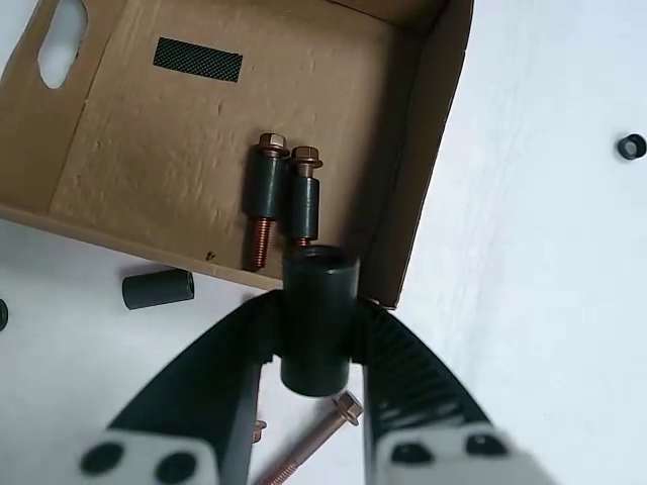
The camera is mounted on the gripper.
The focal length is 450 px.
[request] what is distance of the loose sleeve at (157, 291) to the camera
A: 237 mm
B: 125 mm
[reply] A
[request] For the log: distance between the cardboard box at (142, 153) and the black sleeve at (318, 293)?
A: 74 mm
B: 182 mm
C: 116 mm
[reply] B
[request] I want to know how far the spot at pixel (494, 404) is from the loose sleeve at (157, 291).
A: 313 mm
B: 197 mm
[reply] B
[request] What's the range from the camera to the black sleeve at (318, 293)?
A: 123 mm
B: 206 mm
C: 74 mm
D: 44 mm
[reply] A
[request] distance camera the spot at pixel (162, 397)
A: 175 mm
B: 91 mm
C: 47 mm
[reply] B
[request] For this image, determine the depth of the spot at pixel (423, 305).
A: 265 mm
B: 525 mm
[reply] A
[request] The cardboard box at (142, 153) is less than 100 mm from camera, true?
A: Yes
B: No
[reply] B
